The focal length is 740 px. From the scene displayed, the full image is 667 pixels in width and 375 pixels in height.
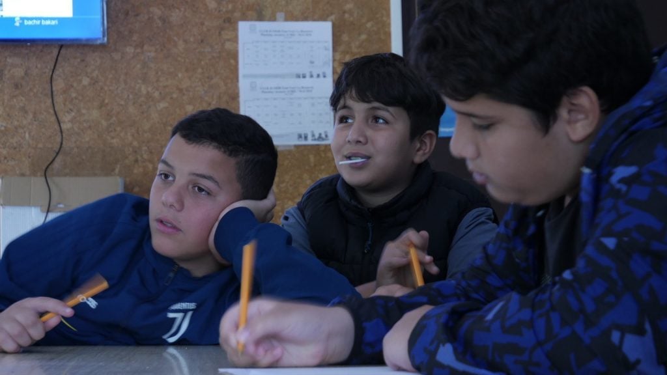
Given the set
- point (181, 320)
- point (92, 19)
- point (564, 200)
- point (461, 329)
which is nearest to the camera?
point (461, 329)

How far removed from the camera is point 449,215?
5.17 ft

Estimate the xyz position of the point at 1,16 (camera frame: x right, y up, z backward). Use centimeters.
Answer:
(-119, 61, -264)

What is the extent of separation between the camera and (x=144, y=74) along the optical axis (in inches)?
111

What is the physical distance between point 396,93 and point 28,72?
1.71m

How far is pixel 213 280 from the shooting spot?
135 cm

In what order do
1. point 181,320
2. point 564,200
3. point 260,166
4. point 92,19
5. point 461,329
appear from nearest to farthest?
1. point 461,329
2. point 564,200
3. point 181,320
4. point 260,166
5. point 92,19

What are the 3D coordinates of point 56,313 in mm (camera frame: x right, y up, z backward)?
(-410, -187, -1092)

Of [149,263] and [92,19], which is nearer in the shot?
[149,263]

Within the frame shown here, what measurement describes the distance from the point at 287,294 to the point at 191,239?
1.00 ft

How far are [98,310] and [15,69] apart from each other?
1781 millimetres

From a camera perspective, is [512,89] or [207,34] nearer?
[512,89]

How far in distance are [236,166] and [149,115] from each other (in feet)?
4.73

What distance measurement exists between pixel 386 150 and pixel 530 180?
88 cm

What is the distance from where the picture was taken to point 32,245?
1337 mm

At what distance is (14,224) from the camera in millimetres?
2668

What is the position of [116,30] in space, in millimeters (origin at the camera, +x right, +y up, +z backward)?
(-820, 596, -2793)

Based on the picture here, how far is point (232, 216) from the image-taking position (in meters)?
1.35

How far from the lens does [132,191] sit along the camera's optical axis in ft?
9.19

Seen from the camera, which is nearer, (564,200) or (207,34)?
(564,200)

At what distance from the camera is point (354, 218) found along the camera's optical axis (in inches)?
63.4

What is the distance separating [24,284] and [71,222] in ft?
0.46

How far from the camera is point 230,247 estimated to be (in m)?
1.28
